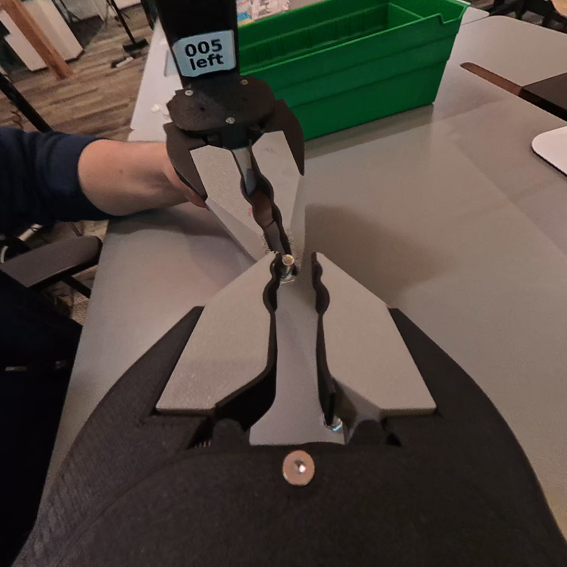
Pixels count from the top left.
The spot at (x=480, y=328) appears at a camera distance of 197 mm.
The range from the camera to the spot at (x=501, y=366) is 181 mm.
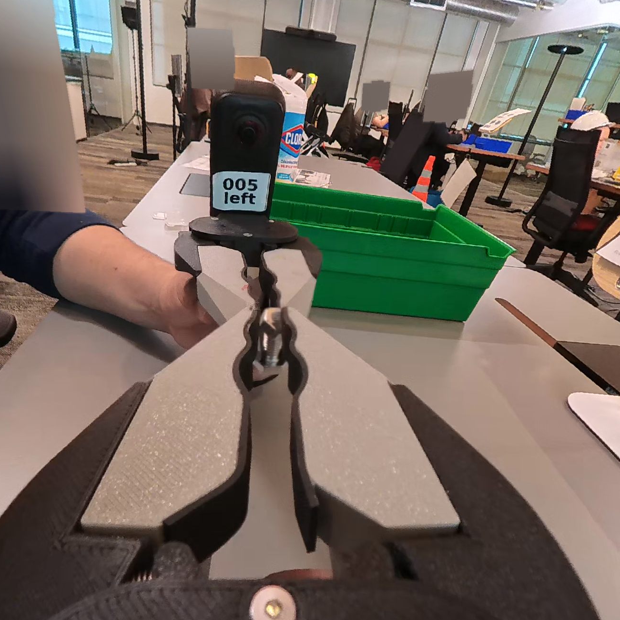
The spot at (x=208, y=263) appears at a camera distance of 208 mm.
The range from the camera to the spot at (x=466, y=494) is 70 mm.
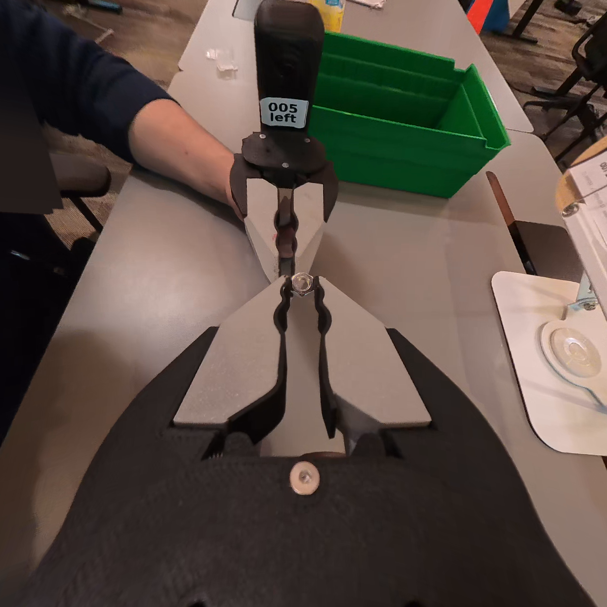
The spot at (x=176, y=265) appears at a camera distance of 302 mm.
The range from the camera to the spot at (x=475, y=189) is 446 mm.
